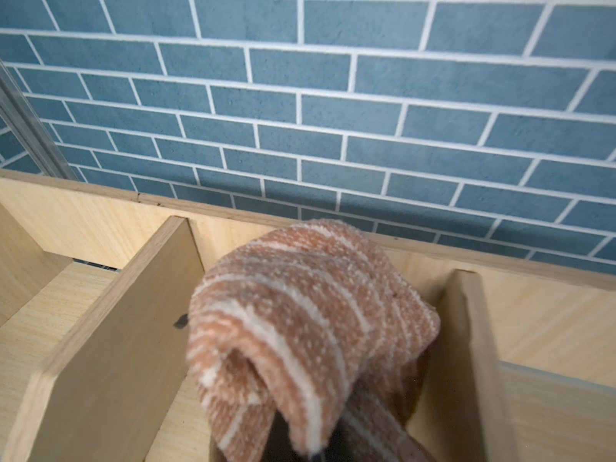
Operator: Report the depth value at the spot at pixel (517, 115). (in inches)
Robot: 11.3 in.
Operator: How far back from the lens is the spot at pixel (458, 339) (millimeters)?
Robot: 132 mm.
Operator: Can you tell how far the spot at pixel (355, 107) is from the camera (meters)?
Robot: 0.313 m.
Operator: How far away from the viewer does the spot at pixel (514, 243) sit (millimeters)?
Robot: 373 mm.
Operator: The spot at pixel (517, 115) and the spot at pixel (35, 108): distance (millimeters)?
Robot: 707 mm.
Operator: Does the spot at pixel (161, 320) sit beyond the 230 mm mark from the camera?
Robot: No.
